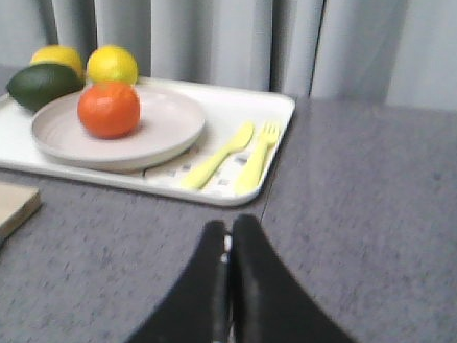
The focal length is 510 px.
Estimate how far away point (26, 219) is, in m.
0.464
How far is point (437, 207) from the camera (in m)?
0.495
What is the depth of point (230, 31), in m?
0.752
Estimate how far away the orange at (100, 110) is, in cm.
55.9
